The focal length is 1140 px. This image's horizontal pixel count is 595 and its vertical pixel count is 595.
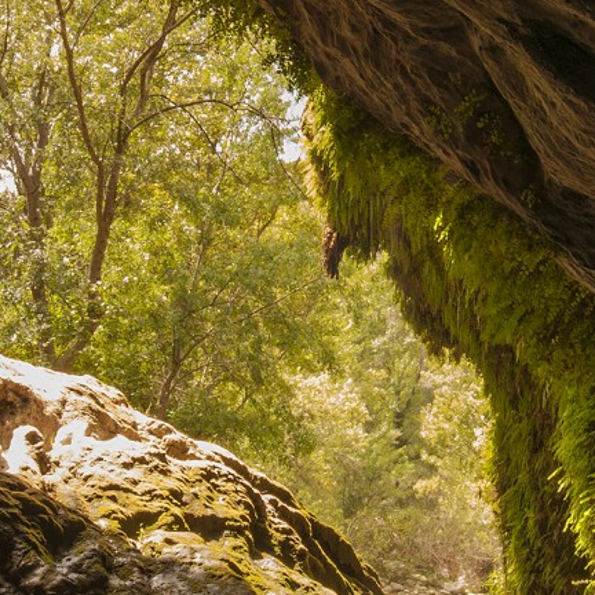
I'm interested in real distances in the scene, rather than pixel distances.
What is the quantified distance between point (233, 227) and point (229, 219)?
19.6 inches

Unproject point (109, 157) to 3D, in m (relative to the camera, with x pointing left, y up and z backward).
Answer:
(3.35, 2.49, -20.44)

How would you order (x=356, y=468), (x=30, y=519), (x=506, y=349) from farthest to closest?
(x=356, y=468)
(x=506, y=349)
(x=30, y=519)

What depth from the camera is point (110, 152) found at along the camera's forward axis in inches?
805

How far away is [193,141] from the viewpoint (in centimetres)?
2121

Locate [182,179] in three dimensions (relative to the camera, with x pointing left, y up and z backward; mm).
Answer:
(2082, 2134, -20781)

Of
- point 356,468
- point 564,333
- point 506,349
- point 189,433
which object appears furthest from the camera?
point 356,468

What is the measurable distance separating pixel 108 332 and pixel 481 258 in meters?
10.1

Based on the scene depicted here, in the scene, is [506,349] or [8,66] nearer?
[506,349]

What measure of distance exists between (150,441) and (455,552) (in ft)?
84.6

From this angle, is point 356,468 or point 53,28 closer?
point 53,28

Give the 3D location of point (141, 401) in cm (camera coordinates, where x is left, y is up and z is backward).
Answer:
(263, -176, -1927)

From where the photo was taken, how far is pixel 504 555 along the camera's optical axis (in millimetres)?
15621

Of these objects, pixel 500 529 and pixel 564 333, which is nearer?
pixel 564 333

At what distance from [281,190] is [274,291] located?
2.57 metres

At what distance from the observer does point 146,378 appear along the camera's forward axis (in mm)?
19121

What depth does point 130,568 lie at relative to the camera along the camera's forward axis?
7.93 meters

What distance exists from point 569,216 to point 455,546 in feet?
92.7

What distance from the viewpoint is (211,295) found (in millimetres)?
19903

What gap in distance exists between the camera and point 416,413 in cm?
3848

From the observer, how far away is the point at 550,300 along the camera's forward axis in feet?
30.9

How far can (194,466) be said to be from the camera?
10.00 m

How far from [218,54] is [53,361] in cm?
627
